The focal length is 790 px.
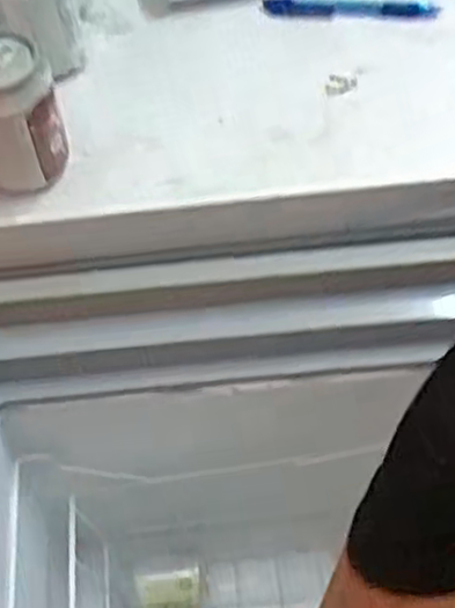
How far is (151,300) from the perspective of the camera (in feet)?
1.876

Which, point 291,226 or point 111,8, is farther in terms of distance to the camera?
point 111,8

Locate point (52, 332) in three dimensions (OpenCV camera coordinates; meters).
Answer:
(-0.129, 0.022, 0.576)

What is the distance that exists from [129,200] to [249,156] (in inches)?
3.61

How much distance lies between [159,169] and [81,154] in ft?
0.187

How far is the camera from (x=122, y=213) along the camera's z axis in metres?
0.566

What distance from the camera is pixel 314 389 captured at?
614 millimetres

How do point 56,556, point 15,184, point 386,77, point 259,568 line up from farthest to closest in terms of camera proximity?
1. point 259,568
2. point 56,556
3. point 386,77
4. point 15,184

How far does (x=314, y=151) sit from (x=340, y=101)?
2.08 inches

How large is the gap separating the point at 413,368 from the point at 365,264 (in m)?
0.093

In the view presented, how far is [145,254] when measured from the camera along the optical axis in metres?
0.610

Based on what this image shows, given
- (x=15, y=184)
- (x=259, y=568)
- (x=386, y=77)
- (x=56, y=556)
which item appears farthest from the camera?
(x=259, y=568)

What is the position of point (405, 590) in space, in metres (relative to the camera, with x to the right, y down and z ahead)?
(0.090, 0.142, 0.380)

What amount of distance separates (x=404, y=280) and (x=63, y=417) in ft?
0.910

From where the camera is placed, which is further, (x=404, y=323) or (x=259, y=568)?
(x=259, y=568)

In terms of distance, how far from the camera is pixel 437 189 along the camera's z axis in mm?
589

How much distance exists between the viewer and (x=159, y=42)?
65.8 centimetres

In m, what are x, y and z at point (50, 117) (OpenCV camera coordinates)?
(-0.117, -0.120, 0.535)

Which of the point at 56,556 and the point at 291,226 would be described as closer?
the point at 291,226

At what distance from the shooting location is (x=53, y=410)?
59.5 cm

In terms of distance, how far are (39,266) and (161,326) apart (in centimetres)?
10.5

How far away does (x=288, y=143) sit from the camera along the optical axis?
0.594m

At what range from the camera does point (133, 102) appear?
61.8cm
